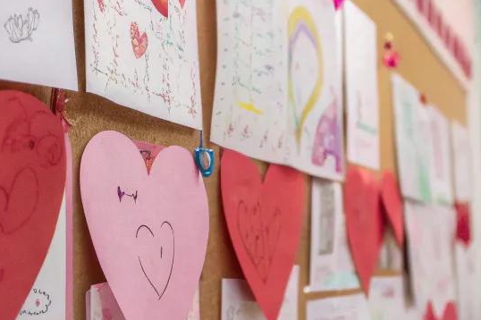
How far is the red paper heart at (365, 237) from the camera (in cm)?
113.9
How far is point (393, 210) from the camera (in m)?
1.310
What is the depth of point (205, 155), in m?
0.667
